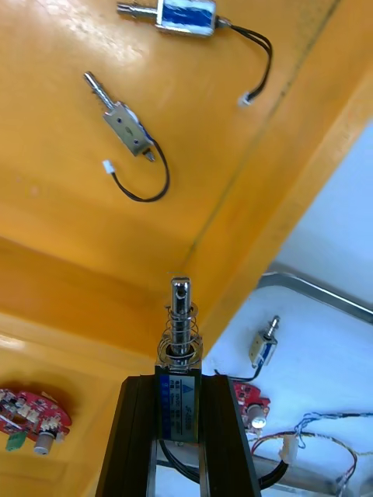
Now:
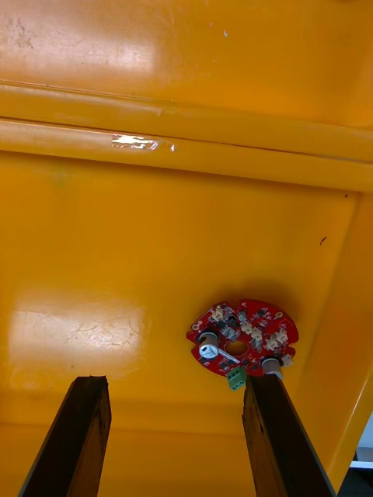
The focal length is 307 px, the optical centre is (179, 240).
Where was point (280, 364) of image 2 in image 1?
[54, 438]
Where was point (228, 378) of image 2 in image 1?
[8, 439]
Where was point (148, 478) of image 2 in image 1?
out of view
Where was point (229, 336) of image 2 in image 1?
[11, 410]
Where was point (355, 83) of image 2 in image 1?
[147, 257]
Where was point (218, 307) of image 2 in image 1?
[1, 390]
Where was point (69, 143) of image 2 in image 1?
out of view
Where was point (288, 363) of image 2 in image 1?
[60, 440]
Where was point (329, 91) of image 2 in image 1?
[123, 257]
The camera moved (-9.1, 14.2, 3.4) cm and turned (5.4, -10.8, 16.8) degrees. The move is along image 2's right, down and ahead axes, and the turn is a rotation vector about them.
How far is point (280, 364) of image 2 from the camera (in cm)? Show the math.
In image 1: (54, 438)
Lens distortion: small
Corrected for the turn = (54, 438) rotated by (-5.4, 10.8, -16.8) degrees = (177, 493)
Disparity in y = 493 − 364 = 129 px
Pixels from centre = 493 − 240 = 253 px
Depth = (focal length × move down − pixels from centre × move ahead) / disparity = (307 × 14.2 − 253 × 3.4) / 129 = (4359.4 − 860.2) / 129 = 3499.2 / 129 = 27.1 cm
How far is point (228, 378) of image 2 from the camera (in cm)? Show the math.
In image 1: (8, 439)
Lens distortion: small
Corrected for the turn = (8, 439) rotated by (-5.4, 10.8, -16.8) degrees = (134, 501)
Disparity in y = 501 − 378 = 123 px
Pixels from centre = 501 − 240 = 261 px
Depth = (focal length × move down − pixels from centre × move ahead) / disparity = (307 × 14.2 − 261 × 3.4) / 123 = (4359.4 − 887.4) / 123 = 3472 / 123 = 28.2 cm
